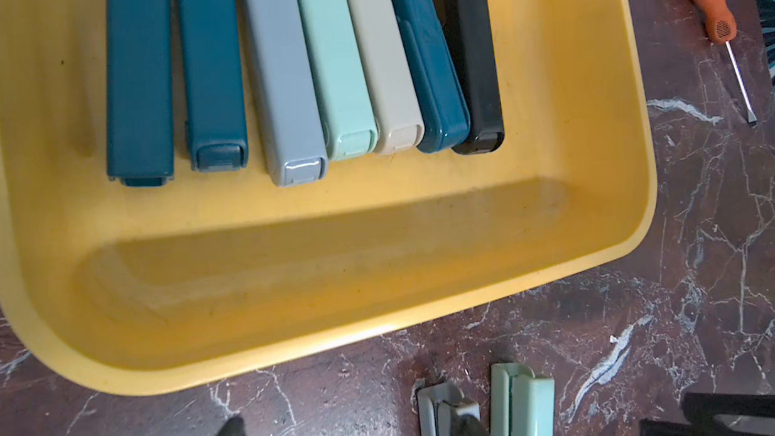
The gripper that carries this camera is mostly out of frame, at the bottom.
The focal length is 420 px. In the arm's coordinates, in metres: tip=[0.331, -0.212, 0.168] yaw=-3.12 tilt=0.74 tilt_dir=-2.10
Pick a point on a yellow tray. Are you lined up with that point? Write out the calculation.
Yellow tray: pixel (189, 283)
Where the gripper would land if it went straight down: (262, 360)
Gap right in the picture ≈ -0.021 m
Gap up in the picture ≈ 0.025 m
Picture right, in the arm's axes = (cos(yaw), sin(yaw)) = (cos(-3.12), sin(-3.12)) = (-1.000, -0.022)
Picture up, in the arm's axes = (-sin(yaw), cos(yaw)) = (0.022, -1.000)
Move = gap right × picture right + gap up × picture up = -0.021 × (-1.000, -0.022) + 0.025 × (0.022, -1.000) = (0.022, -0.025) m
Goal = tip + move = (0.331, -0.212) + (0.022, -0.025) = (0.353, -0.237) m
Length of the move = √(0.022² + (-0.025)²) = 0.033 m
Lined up (within 0.02 m)? 0.033 ≥ 0.02, so no
